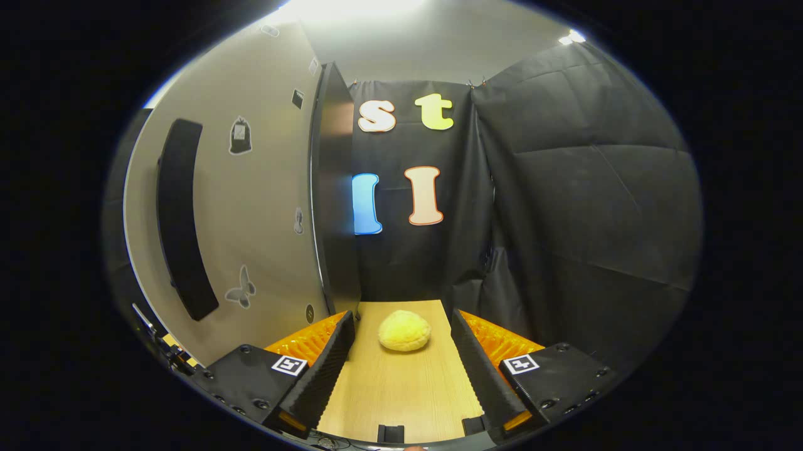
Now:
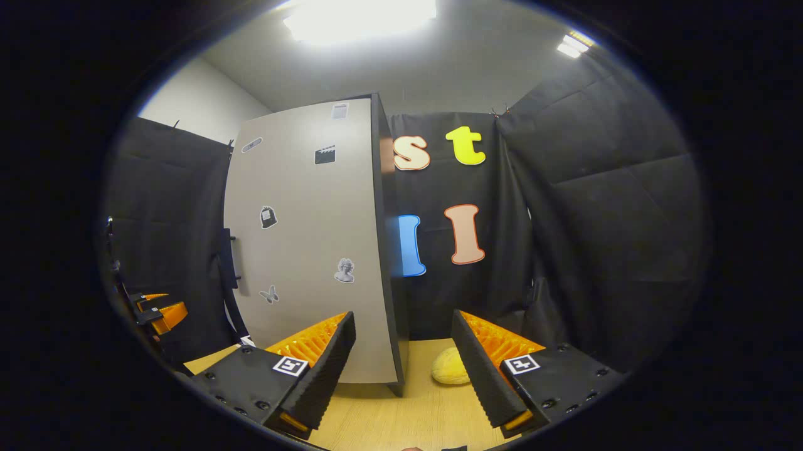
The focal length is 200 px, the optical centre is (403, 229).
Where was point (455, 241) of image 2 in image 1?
[413, 201]
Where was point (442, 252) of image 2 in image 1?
[399, 211]
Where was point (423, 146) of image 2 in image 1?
[390, 110]
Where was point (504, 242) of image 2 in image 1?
[464, 208]
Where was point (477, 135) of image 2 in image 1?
[447, 103]
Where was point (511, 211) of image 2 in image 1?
[474, 178]
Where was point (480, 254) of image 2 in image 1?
[438, 216]
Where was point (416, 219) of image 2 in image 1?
[375, 178]
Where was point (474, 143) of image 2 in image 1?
[443, 109]
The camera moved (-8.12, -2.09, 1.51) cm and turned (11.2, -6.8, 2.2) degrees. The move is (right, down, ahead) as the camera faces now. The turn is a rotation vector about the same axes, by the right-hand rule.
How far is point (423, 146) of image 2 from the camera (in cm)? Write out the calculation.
Same point in image 1: (390, 110)
Lens distortion: too large to triangulate
Depth by eye ≈ 90.1 cm
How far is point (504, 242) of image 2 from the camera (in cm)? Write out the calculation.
Same point in image 1: (464, 208)
Lens distortion: too large to triangulate
Depth by eye ≈ 79.6 cm
